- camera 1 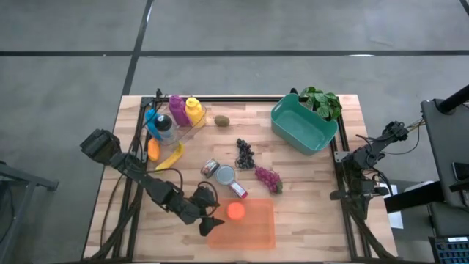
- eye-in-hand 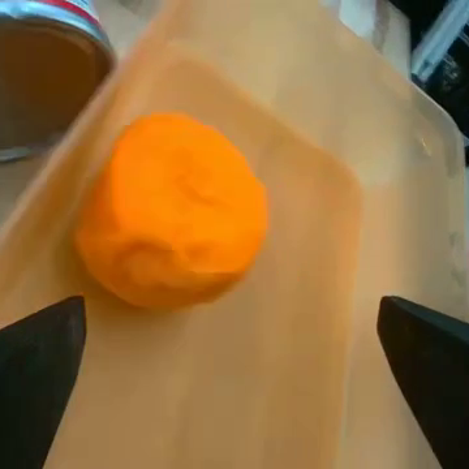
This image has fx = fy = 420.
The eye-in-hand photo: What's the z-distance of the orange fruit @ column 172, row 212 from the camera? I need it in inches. Around 5.6 inches.
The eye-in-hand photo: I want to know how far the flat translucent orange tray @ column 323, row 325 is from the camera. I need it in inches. Around 9.1 inches.
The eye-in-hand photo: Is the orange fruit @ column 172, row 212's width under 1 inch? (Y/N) N.
